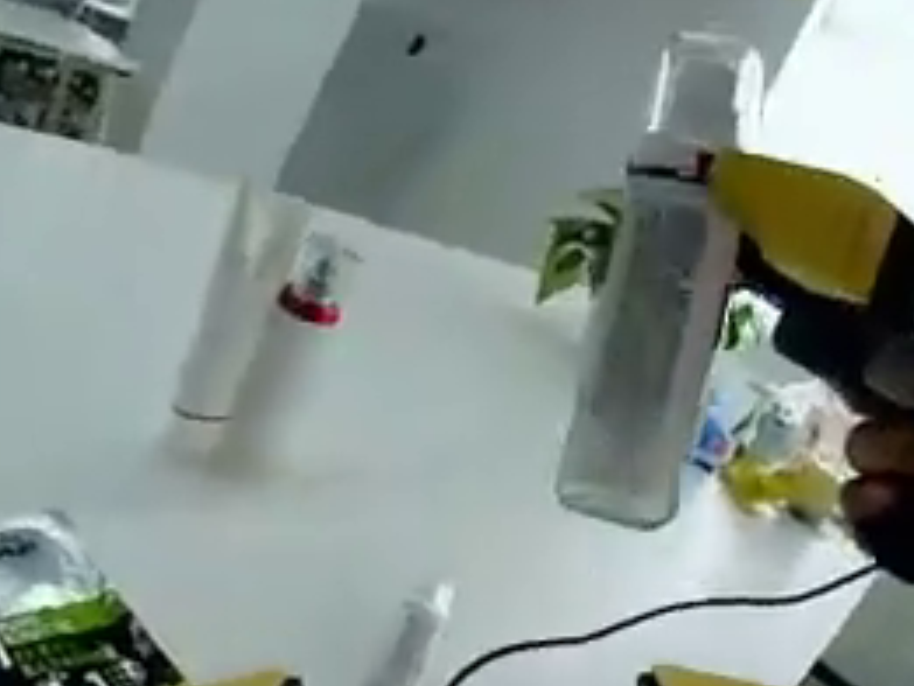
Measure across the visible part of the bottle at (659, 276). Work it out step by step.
Real span ≈ 2.8 cm
Edge pixels: (611, 265), (726, 293)
Apparent span = √((726 - 611)² + (293 - 265)²) = 118 px
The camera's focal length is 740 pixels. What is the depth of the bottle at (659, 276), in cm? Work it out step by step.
Distance from the camera = focal length · real span / apparent span = 740 · 2.8 / 118 = 17.6 cm
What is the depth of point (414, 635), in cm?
37.9
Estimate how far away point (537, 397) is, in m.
0.972
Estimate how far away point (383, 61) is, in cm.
361.6
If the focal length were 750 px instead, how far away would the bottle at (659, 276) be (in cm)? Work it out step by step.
Distance from the camera = focal length · real span / apparent span = 750 · 2.8 / 118 = 17.8 cm
